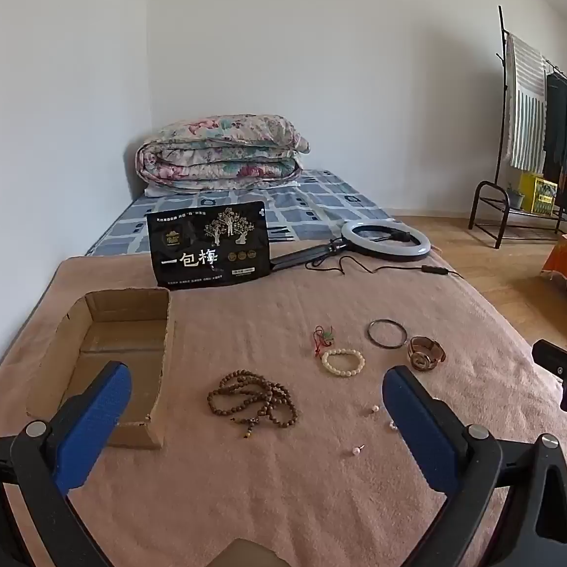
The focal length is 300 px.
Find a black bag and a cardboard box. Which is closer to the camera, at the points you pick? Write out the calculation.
Black bag: at (202, 245), depth: about 58.5 cm
Cardboard box: at (126, 325), depth: about 48.5 cm
Depths: 48.5 < 58.5
Closer to the camera: cardboard box
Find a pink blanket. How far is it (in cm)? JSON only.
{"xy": [344, 518], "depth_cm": 22.3}
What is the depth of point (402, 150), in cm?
169.3
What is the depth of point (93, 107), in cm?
79.4
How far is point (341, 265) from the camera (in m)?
0.661
